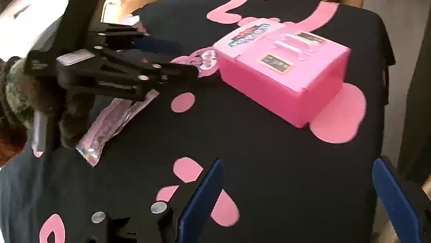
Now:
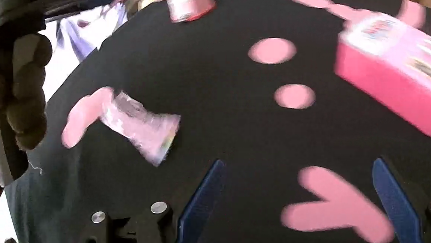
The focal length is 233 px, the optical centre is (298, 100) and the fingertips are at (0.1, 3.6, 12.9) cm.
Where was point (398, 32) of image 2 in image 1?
[263, 33]
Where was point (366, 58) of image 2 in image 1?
[229, 61]
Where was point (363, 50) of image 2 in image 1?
[227, 55]
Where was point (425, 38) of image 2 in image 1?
[290, 33]
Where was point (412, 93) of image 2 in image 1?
[265, 87]
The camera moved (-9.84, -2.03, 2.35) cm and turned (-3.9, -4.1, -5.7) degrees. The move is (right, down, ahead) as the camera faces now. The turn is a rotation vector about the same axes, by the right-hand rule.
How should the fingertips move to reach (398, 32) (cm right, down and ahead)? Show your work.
Same point in image 1: (263, 33)
Lens distortion: too large to triangulate
Estimated depth ≈ 18.8 cm
Right of the camera ≈ 9.0 cm
Down from the camera ≈ -6.0 cm
Offset = (right, down, depth) - fingertips = (9.0, -6.0, 18.8) - (0.1, 3.6, 12.9) = (8.9, -9.6, 5.9) cm
Between the fingers? no
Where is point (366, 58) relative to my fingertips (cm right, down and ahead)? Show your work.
Same point in image 1: (229, 61)
Lens distortion: small
Corrected for the turn = (229, 61) rotated by (3.9, 4.1, 5.7) degrees = (251, 39)
Shift in x = 251 - 366 = -115 px
Pixels from centre = 251 - 298 = -47 px
Depth = (focal length × move right - pixels from centre × move ahead) / shift = (233 × (-9.84) - (-47) × 2.35) / (-115) = (-2292.72 - (-110.45)) / (-115) = -2182.27 / (-115) = 19.0 cm
Right of the camera ≈ 5.8 cm
Down from the camera ≈ -3.6 cm
Offset = (right, down, depth) - fingertips = (5.8, -3.6, 19.0) - (0.1, 3.6, 12.9) = (5.7, -7.2, 6.1) cm
Between the fingers? no
